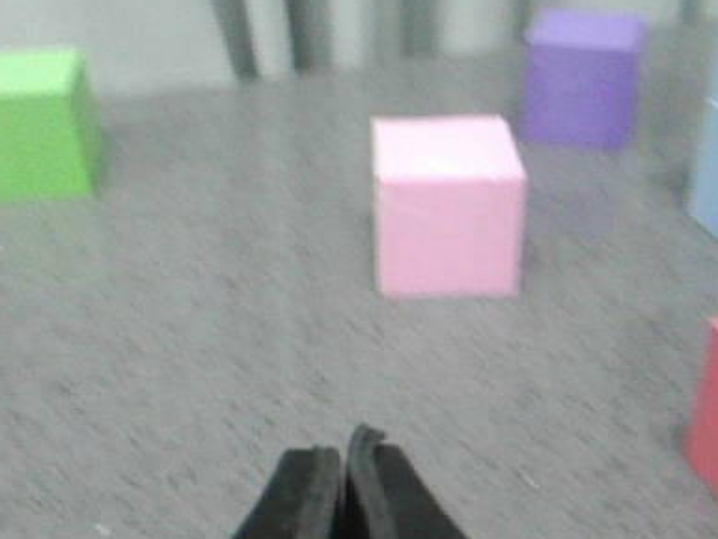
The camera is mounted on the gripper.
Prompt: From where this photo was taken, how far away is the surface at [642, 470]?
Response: 32.3 centimetres

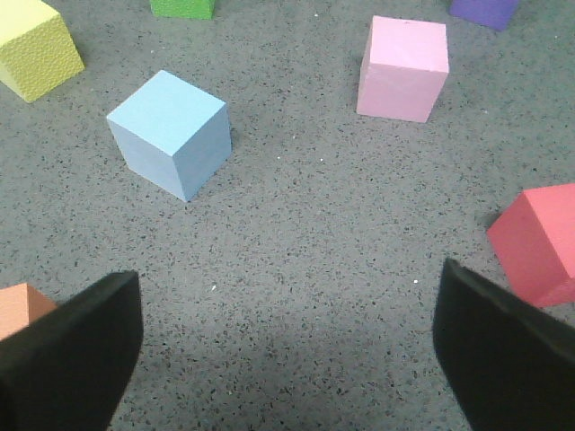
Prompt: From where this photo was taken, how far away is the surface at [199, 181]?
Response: 34.2 centimetres

